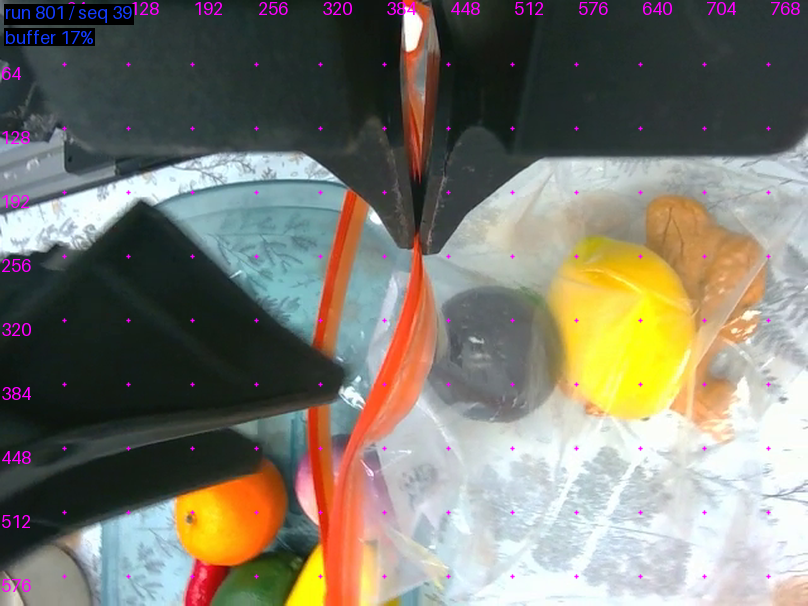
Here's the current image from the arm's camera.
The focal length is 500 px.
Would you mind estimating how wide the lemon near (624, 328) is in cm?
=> About 6.1 centimetres.
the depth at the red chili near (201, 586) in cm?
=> About 37.1 centimetres.
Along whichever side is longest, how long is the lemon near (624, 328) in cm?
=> About 8.8 centimetres.
